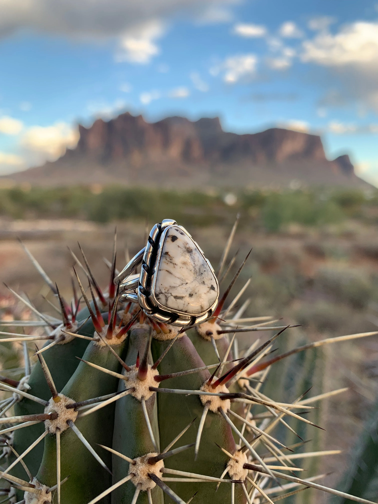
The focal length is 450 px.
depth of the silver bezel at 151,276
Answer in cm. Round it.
Its depth is about 11 centimeters.
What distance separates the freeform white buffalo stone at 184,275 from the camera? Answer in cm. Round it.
Estimated at 11 centimeters.
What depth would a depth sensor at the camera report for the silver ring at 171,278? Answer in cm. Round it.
Roughly 11 centimeters.
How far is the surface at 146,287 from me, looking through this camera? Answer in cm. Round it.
11 centimeters.
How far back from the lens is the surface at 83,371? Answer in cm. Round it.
Around 11 centimeters.
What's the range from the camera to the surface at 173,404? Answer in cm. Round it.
Around 11 centimeters.
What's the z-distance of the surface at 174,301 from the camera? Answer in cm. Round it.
The surface at 174,301 sits about 11 centimeters away.
